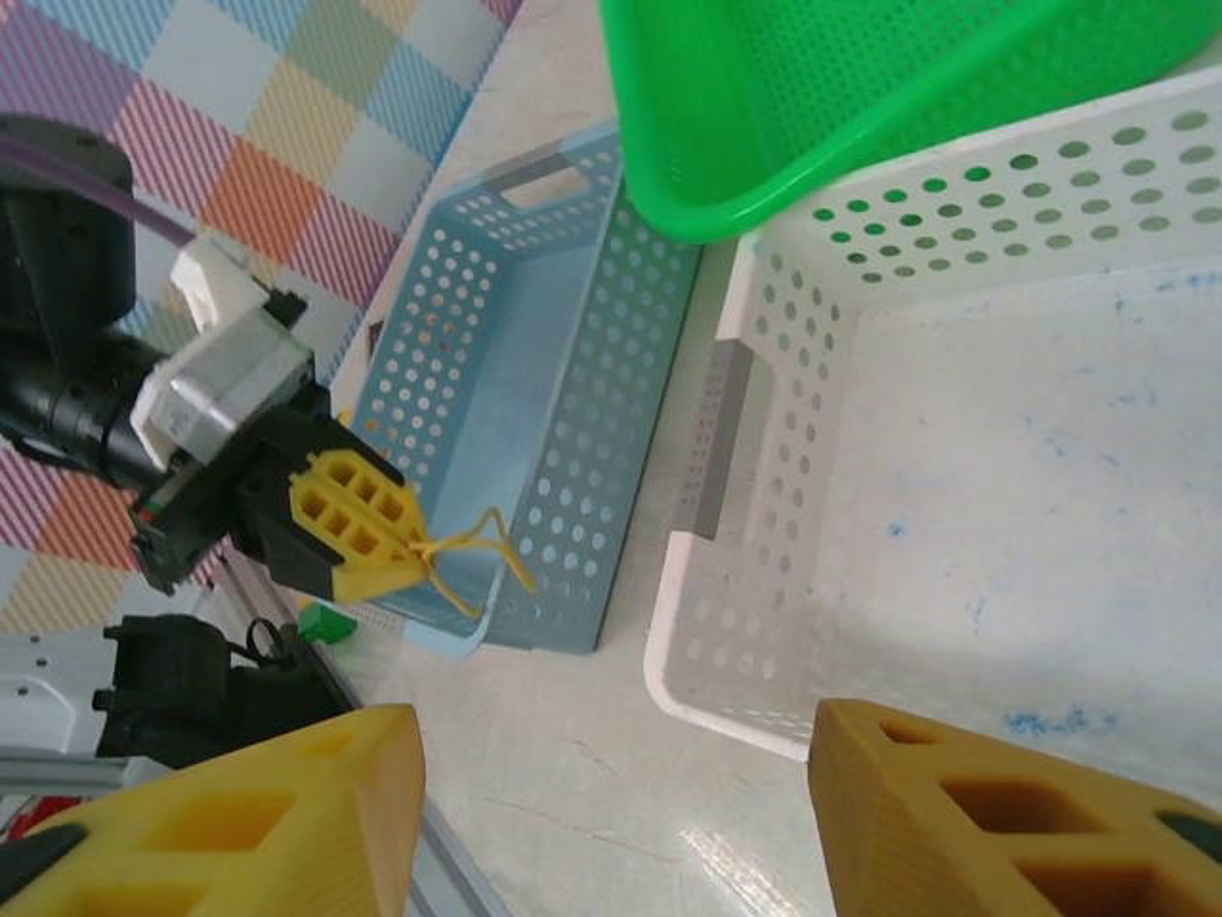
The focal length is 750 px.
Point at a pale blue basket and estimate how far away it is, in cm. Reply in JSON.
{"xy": [524, 354], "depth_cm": 53.7}
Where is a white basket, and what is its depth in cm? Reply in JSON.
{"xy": [951, 507], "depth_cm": 29.8}
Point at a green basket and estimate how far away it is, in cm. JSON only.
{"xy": [753, 100], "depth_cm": 45.5}
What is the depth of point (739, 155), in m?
0.414
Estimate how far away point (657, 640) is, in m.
0.272
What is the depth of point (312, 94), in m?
0.729
